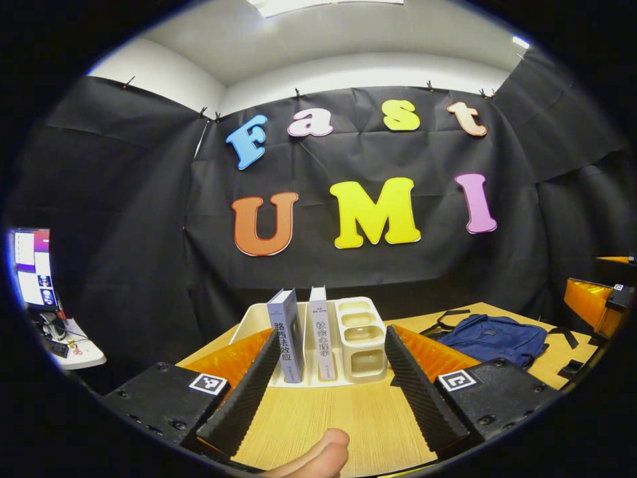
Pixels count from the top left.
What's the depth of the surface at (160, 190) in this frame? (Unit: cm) 74.2 cm.
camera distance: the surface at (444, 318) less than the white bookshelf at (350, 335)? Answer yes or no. No.
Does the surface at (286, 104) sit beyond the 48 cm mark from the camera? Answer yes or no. Yes.
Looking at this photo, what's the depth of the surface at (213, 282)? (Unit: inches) 32.6 in.
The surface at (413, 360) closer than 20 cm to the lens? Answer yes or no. Yes.
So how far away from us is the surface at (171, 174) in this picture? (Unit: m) 0.800 m.
